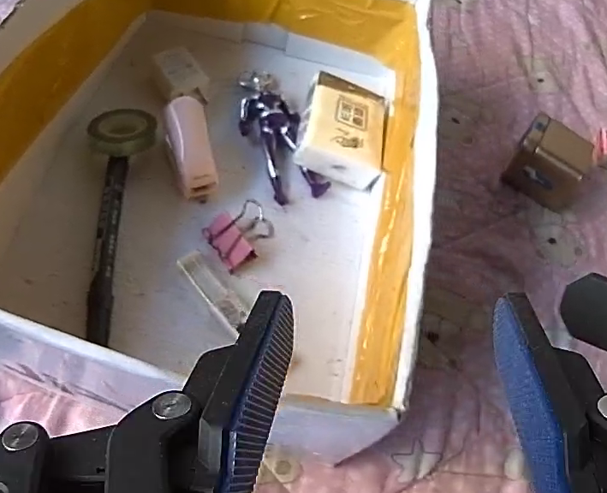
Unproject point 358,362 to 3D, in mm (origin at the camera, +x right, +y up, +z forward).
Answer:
(28, -62, 276)

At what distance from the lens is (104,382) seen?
0.625ft

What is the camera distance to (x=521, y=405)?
9.3cm

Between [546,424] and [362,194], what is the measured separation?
0.29 m

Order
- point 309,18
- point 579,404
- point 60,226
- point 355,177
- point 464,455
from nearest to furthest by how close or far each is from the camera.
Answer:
point 579,404 → point 464,455 → point 60,226 → point 355,177 → point 309,18

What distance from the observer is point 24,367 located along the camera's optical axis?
226mm

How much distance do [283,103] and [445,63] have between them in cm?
16.8

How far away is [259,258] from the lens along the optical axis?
12.66 inches

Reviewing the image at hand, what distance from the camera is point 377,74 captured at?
40.5 centimetres

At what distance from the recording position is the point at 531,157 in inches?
13.78

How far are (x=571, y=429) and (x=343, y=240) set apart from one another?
0.876ft

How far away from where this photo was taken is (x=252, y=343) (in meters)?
0.10

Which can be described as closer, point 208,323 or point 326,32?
point 208,323

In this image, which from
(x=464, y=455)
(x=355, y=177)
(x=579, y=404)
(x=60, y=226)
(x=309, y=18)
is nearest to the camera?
(x=579, y=404)

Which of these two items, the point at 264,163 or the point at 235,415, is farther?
the point at 264,163

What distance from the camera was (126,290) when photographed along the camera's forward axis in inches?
11.75

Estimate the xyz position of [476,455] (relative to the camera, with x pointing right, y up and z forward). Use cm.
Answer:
(9.3, -12.3, 27.5)

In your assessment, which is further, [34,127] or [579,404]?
[34,127]

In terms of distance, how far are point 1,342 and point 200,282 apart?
135 millimetres

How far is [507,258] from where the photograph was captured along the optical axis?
34.7 cm

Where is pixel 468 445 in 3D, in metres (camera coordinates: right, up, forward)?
(0.090, -0.117, 0.279)

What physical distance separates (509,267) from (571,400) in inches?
11.05

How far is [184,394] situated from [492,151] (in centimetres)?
36.4
